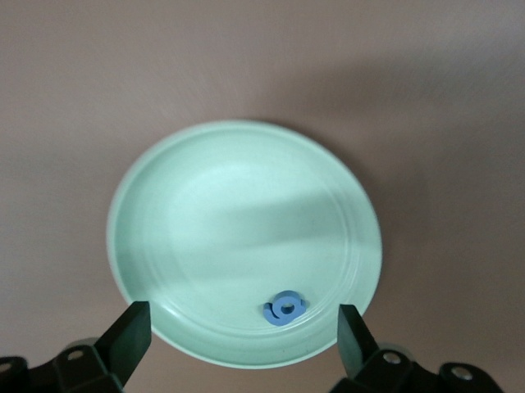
lateral correction for the green plate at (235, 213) ... 0.5 inches to the left
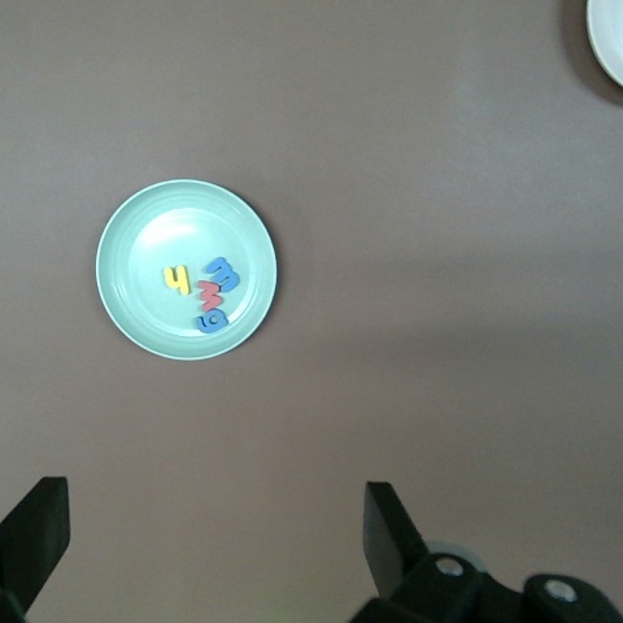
lateral correction for the blue plate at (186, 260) ... 2.4 inches to the left
